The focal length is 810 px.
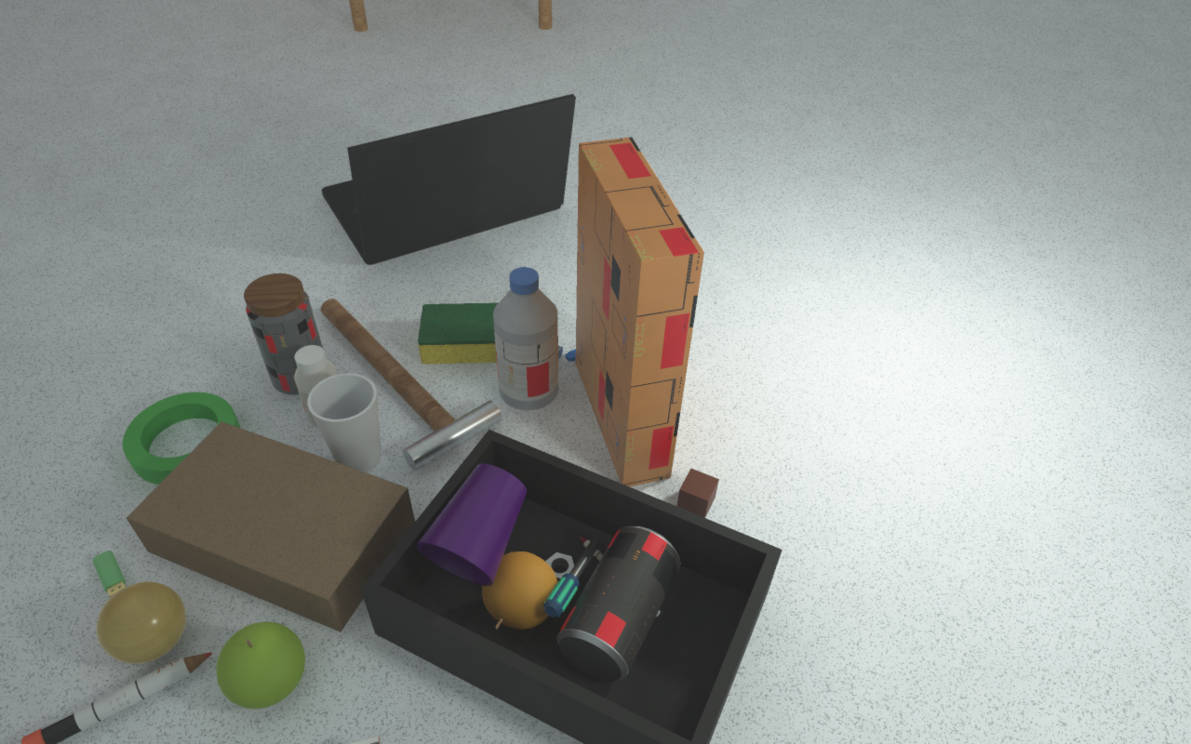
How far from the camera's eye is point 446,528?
66.4cm

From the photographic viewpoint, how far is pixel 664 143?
1.36m

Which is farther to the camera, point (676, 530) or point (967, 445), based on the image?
point (967, 445)

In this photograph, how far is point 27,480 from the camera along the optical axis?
831 millimetres

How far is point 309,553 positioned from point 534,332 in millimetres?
304

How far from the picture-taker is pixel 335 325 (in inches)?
39.05

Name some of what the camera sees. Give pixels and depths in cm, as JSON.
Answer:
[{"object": "bottle", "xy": [527, 343], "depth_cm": 84.8}, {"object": "box", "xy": [275, 523], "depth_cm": 73.4}]

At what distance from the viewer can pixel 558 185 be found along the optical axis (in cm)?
117.2

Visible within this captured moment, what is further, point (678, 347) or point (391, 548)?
point (391, 548)

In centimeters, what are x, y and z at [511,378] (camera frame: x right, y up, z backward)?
(-9.3, -0.8, -89.0)

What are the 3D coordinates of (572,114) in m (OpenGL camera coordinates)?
(-0.030, 0.343, -1.081)

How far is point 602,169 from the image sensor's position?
73.6cm

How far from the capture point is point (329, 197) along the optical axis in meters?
1.20

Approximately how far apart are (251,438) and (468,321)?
0.923ft

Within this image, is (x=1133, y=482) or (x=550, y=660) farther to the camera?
(x=1133, y=482)

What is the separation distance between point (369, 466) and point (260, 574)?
0.568 feet

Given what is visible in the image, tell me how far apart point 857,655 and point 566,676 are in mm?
259

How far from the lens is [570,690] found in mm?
613
